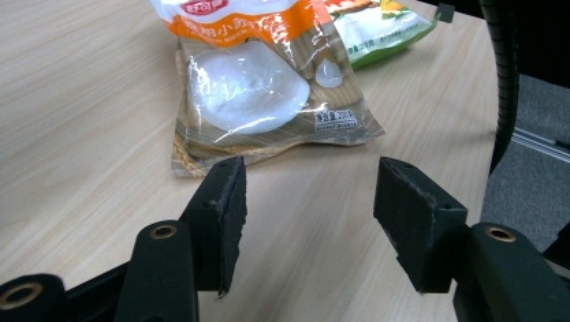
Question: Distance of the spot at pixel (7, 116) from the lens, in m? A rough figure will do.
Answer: 0.23 m

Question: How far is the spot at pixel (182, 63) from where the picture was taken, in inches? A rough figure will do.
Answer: 9 in

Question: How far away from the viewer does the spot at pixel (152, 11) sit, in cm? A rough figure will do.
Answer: 34 cm

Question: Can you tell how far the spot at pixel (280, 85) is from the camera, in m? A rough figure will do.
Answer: 0.22 m

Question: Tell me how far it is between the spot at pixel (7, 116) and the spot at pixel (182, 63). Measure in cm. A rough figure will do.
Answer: 14 cm

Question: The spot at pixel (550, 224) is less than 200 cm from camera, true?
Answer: yes

